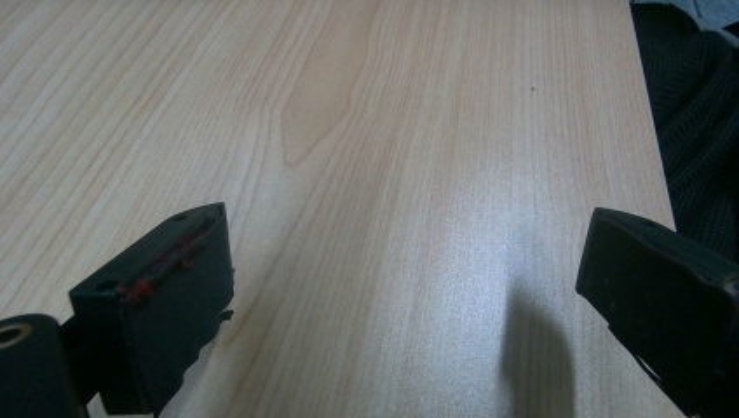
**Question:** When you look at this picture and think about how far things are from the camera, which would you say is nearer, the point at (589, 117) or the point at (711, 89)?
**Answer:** The point at (589, 117)

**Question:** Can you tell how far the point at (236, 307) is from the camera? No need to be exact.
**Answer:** 103 millimetres

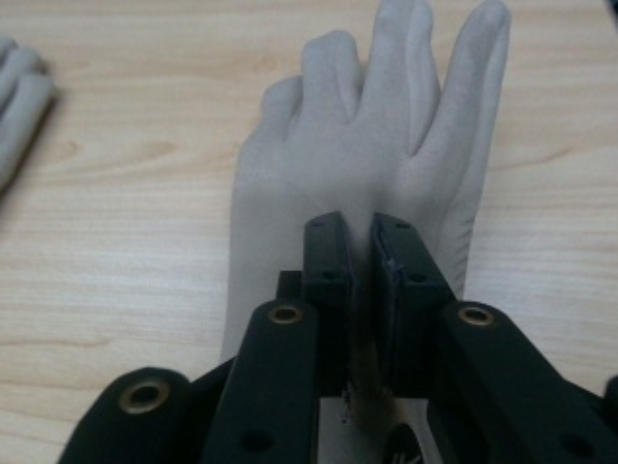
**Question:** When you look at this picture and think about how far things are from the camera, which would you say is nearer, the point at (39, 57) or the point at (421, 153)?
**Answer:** The point at (421, 153)

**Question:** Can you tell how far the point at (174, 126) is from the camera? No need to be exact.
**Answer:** 211 millimetres

